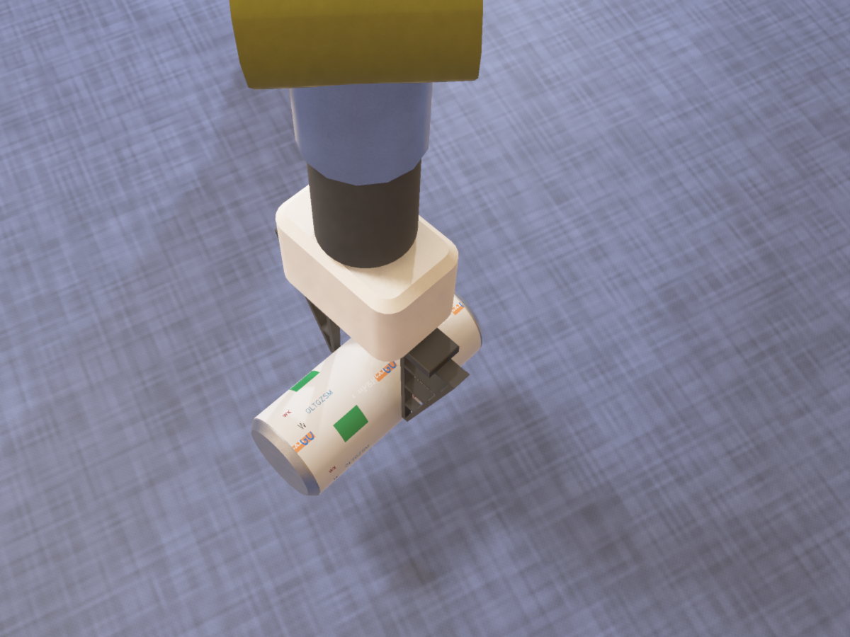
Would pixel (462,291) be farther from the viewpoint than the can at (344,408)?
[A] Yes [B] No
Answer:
[A] Yes
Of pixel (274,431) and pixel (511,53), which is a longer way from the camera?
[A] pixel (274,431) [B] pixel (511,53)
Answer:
[B] pixel (511,53)
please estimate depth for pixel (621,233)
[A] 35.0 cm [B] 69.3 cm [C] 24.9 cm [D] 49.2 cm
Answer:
[B] 69.3 cm
